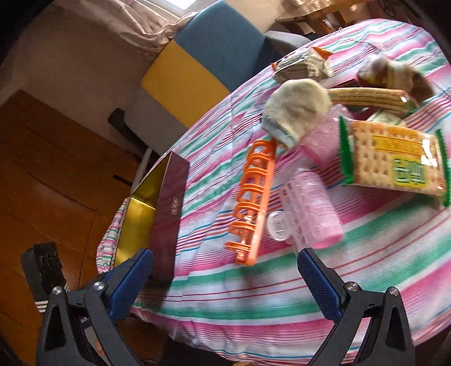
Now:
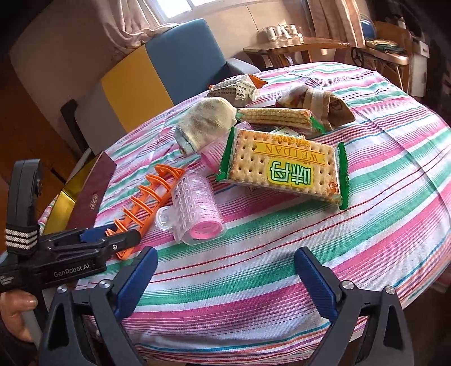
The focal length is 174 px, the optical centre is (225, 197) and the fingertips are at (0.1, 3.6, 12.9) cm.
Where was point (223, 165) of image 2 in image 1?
[345, 165]
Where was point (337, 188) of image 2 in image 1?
[444, 185]
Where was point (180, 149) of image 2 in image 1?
[270, 140]
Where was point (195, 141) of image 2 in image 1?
[295, 133]
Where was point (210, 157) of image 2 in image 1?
[317, 151]
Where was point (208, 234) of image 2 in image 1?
[332, 241]
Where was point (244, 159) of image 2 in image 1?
[368, 158]
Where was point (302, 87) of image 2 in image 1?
[381, 60]
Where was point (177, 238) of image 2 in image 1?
[297, 246]
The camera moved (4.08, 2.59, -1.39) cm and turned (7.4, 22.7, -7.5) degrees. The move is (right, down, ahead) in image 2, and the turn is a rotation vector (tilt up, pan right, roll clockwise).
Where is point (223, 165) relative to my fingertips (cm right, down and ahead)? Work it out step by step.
Same point in image 1: (345, 165)
Lens distortion: too large to triangulate
Depth ≈ 13.6 cm
Right of the camera = (x - centre x) × depth / focal length = (223 - 225) × 13.6 / 174 = -0.2 cm
Down from the camera = (y - centre y) × depth / focal length = (165 - 197) × 13.6 / 174 = -2.5 cm
From the fingertips = (right, down, depth) - fingertips = (-0.2, -2.5, 13.6) - (0.1, 3.6, 12.9) = (-0.3, -6.1, 0.7) cm
Between the fingers? no
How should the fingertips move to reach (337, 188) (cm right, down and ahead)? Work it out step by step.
Same point in image 1: (444, 185)
Lens distortion: too large to triangulate
Depth ≈ 11.2 cm
Right of the camera ≈ 8.6 cm
Down from the camera ≈ -0.7 cm
From the fingertips = (right, down, depth) - fingertips = (8.6, -0.7, 11.2) - (0.1, 3.6, 12.9) = (8.5, -4.3, -1.7) cm
Between the fingers? no
